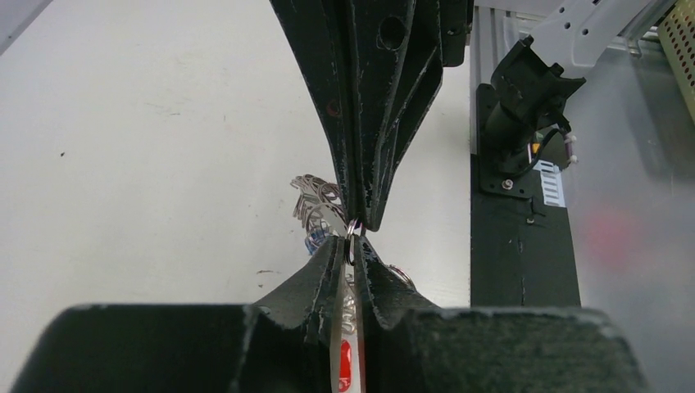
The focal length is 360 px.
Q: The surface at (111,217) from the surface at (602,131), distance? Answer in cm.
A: 68.0
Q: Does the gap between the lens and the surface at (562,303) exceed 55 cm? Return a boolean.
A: false
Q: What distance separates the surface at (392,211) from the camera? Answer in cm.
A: 44.1
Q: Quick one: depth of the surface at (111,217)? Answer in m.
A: 0.408
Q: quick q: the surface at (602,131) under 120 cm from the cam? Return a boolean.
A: true
